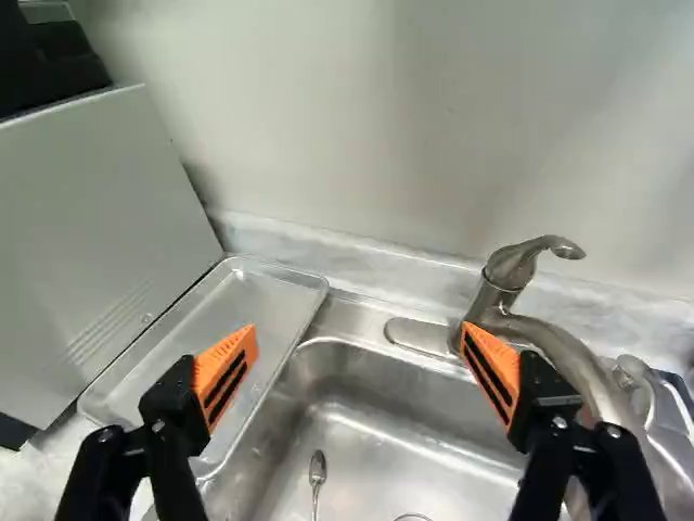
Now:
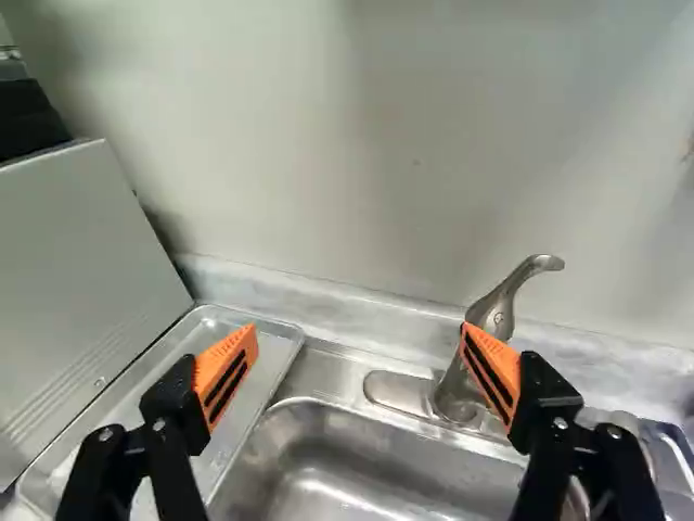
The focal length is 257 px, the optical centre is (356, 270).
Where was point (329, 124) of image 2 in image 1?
[365, 69]
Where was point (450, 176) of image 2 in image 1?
[482, 124]
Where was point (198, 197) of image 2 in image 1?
[230, 148]
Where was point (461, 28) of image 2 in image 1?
out of view
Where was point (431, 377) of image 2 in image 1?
[447, 324]
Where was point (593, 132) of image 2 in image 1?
[625, 80]
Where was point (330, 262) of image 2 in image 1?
[355, 215]
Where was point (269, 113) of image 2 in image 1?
[306, 59]
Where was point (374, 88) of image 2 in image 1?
[413, 31]
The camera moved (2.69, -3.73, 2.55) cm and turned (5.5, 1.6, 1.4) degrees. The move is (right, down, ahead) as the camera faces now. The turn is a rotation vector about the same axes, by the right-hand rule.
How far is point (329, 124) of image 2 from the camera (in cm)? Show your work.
In image 1: (365, 69)
Lens distortion: small
Corrected for the turn = (365, 69) rotated by (-5.5, -1.6, -1.4) degrees = (353, 106)
Shift in x = 353 - 329 = 24 px
Pixels from centre = 353 - 356 = -3 px
Depth = (focal length * move right - pixels from centre * move ahead) / shift = (257 * 2.69 - (-3) * 2.55) / 24 = (691.33 - (-7.65)) / 24 = 698.98 / 24 = 29.1 cm
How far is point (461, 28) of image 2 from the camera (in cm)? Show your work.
In image 1: out of view, so can't triangulate
Depth by eye ~ 21.2 cm
